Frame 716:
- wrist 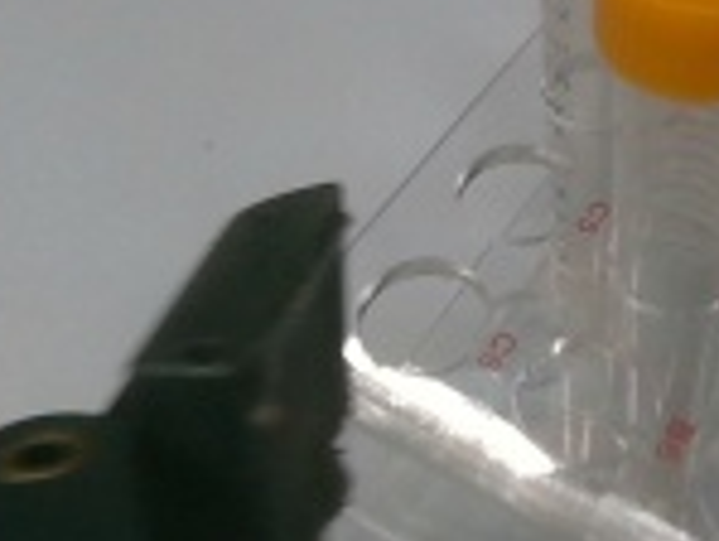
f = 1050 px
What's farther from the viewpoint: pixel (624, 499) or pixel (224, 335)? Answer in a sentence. It's pixel (624, 499).
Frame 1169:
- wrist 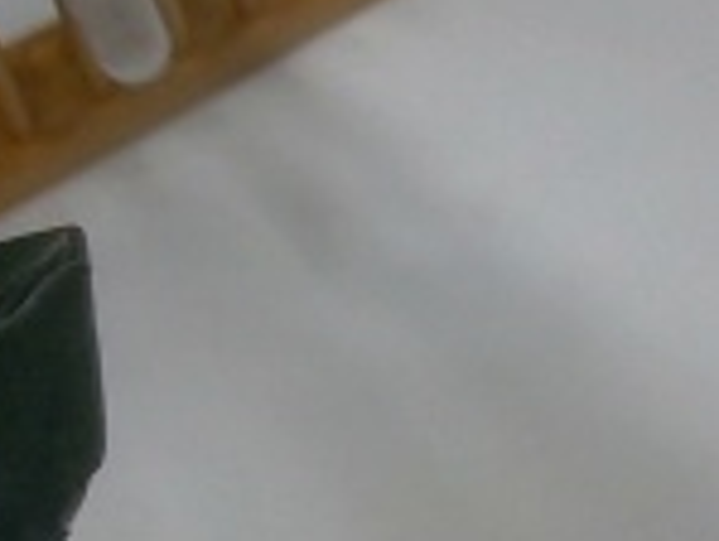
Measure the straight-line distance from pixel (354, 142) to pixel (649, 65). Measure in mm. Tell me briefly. Around 107 mm, point to point.
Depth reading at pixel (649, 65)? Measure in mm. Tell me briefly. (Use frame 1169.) 357 mm or so.
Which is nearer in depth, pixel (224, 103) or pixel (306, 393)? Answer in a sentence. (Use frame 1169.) Pixel (306, 393) is closer.
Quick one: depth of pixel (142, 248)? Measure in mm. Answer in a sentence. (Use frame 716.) It's 246 mm away.
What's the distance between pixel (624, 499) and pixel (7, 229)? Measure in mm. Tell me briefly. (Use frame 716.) About 182 mm, straight-line.
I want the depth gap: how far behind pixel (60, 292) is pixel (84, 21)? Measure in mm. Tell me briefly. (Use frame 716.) Looks like 59 mm.
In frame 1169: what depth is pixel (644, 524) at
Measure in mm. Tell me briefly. 243 mm from the camera.
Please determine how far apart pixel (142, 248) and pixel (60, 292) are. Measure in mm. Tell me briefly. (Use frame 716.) About 20 mm, straight-line.
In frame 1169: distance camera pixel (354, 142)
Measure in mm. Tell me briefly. 353 mm, roughly.
